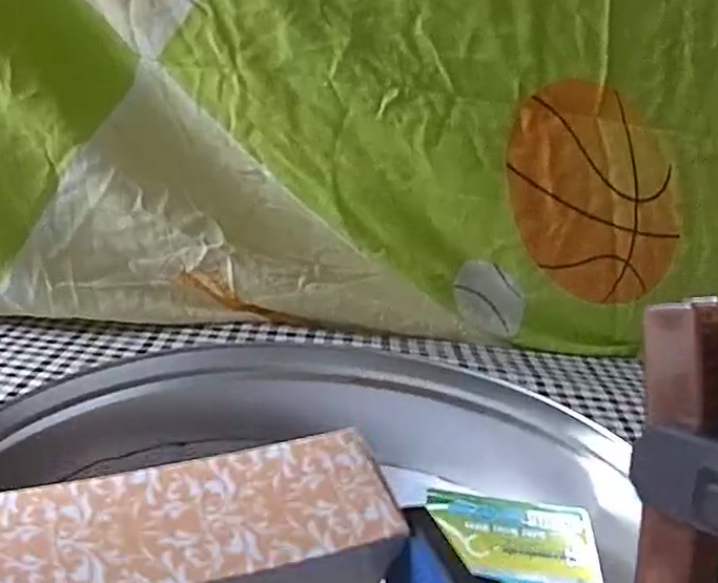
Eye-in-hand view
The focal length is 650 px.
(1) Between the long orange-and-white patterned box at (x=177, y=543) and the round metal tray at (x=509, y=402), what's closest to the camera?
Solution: the long orange-and-white patterned box
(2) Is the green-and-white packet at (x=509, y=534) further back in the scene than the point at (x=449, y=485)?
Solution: no
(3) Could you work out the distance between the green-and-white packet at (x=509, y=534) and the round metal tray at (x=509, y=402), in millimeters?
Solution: about 64 millimeters
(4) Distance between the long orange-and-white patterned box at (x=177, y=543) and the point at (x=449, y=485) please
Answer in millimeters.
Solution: about 227 millimeters
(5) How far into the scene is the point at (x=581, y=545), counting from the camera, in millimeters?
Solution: about 227 millimeters
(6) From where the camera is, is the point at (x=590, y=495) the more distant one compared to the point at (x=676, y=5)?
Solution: no
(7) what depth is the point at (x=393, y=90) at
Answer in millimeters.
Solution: about 408 millimeters
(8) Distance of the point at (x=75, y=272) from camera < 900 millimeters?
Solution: yes
